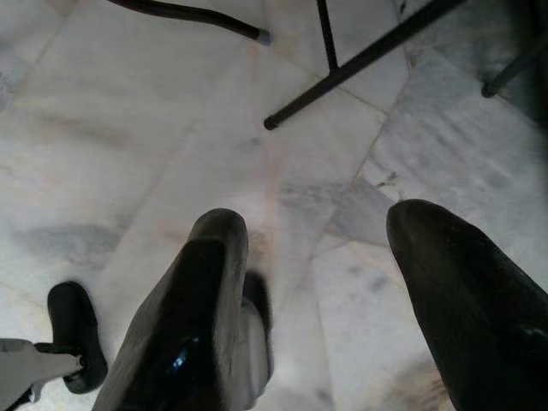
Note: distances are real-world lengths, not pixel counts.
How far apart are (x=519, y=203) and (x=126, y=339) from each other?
31.03 inches

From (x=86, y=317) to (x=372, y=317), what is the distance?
20.61 inches

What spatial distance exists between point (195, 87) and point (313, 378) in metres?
0.591

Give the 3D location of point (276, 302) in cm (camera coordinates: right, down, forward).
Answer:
(0.3, 18.1, 64.4)

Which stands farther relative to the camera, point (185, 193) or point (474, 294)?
point (185, 193)

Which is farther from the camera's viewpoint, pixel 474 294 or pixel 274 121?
pixel 274 121

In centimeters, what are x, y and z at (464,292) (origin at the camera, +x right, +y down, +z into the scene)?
(3.6, 1.6, 6.5)

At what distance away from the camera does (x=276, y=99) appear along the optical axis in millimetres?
666

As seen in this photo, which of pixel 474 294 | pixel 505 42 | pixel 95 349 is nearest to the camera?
pixel 474 294

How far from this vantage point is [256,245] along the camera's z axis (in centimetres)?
65.0

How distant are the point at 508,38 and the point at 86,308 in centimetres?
97.1

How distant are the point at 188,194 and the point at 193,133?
0.119 m

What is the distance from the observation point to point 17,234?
64.3 centimetres

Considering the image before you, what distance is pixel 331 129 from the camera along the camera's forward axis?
2.184ft

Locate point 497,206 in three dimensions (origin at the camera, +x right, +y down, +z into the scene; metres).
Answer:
(0.434, 0.002, 0.667)

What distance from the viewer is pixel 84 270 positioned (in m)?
0.640

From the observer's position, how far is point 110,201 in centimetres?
64.9

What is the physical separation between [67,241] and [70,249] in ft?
0.057

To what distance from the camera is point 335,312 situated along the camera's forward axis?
0.646 metres

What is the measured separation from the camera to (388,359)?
2.103 feet

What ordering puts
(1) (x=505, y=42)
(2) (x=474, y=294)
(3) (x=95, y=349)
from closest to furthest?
(2) (x=474, y=294) → (3) (x=95, y=349) → (1) (x=505, y=42)

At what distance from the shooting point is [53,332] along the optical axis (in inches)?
23.85

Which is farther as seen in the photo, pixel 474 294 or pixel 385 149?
pixel 385 149
